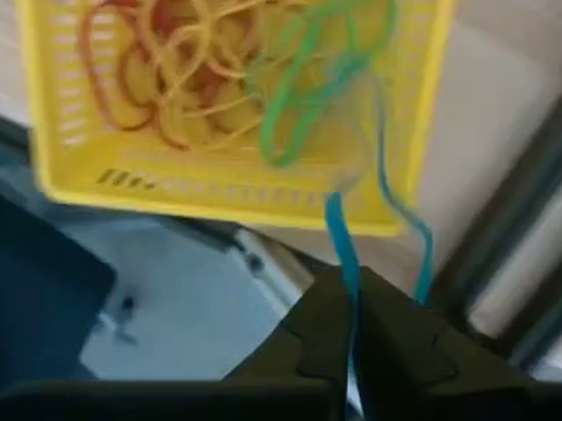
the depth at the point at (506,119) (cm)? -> 23.0
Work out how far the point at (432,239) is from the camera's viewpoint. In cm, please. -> 25.5
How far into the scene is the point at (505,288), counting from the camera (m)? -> 0.261
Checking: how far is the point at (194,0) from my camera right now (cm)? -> 21.1
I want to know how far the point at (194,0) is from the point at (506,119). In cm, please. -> 15.9
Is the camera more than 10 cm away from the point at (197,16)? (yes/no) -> Yes
